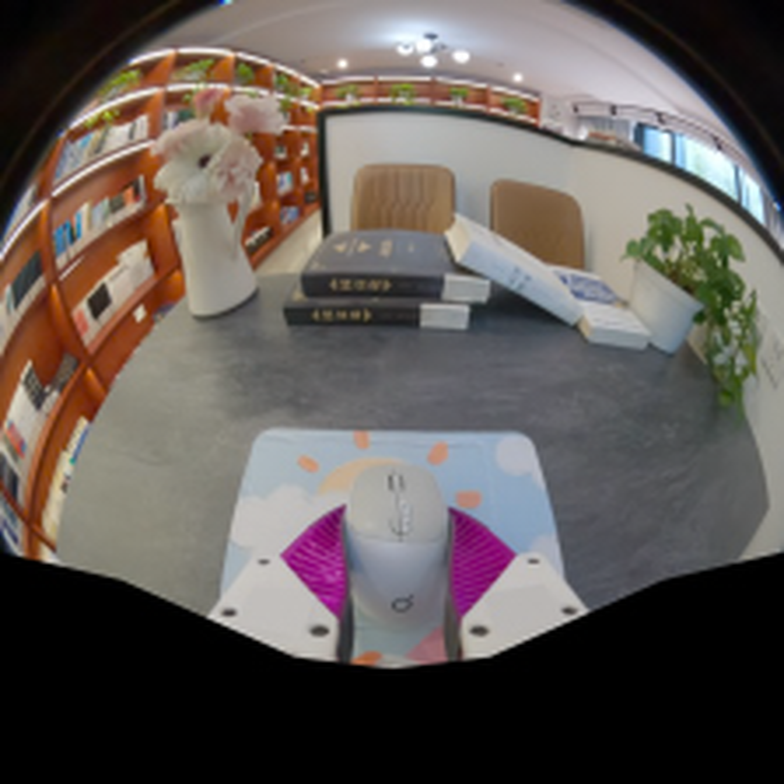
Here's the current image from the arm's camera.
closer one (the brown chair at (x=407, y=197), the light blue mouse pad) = The light blue mouse pad.
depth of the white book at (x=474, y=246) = 32.9 cm.
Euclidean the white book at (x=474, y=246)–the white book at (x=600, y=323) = 21.7 cm.
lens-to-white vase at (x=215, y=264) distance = 37.0 cm.
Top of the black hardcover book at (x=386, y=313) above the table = 3.0 cm.
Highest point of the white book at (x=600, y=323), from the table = 3.0 cm.
